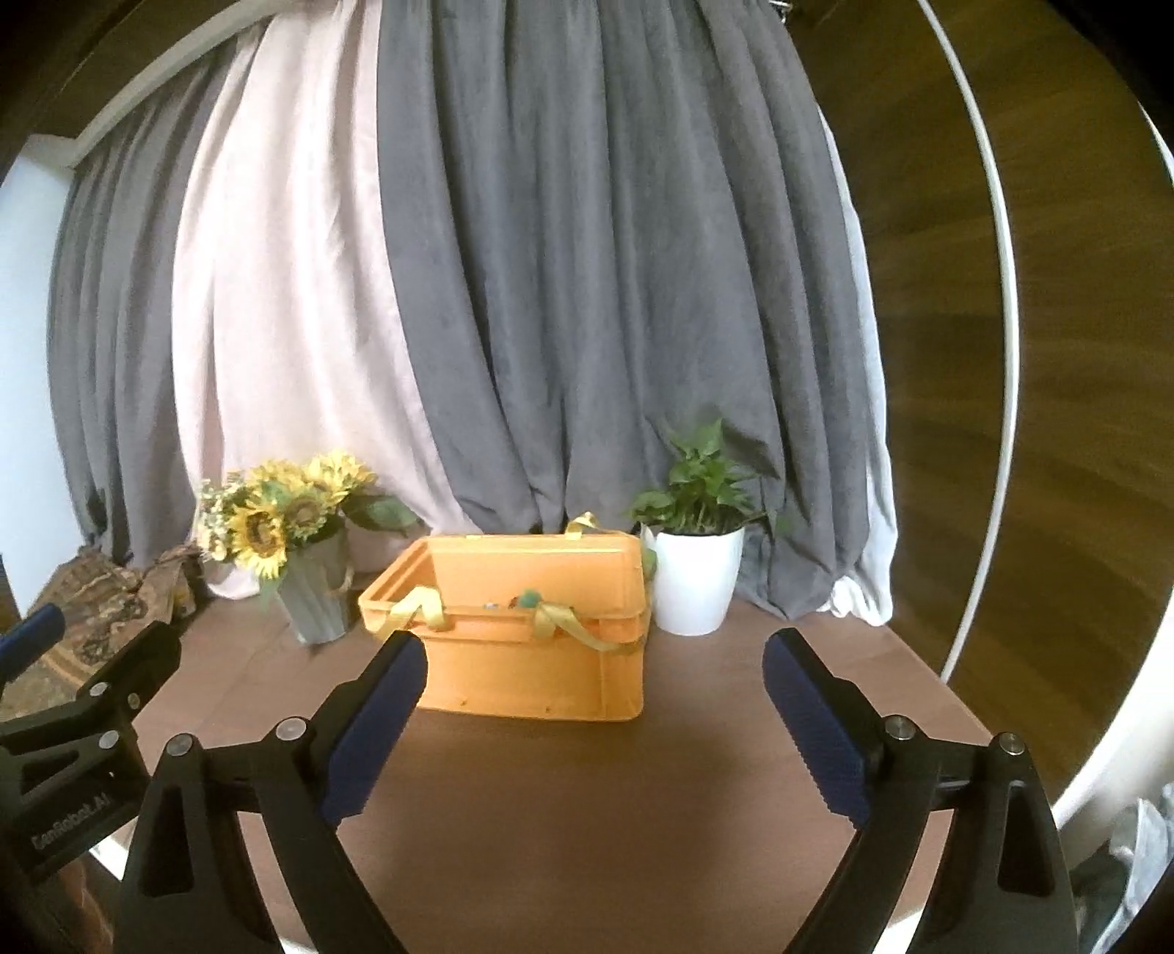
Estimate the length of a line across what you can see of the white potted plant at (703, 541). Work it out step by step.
True span ≈ 25.4 cm
Edge pixels: (682, 438), (721, 623)
Span in the image = √((721 - 682)² + (623 - 438)²) = 189 px
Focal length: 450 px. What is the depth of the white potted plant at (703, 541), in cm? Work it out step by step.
Depth = focal length × true span / span in the image = 450 × 25.4 / 189 = 60.5 cm
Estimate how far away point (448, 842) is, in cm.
28.9
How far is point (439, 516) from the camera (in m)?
0.703
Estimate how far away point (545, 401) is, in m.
0.647
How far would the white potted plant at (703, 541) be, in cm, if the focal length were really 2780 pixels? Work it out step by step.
Depth = focal length × true span / span in the image = 2780 × 25.4 / 189 = 373.6 cm
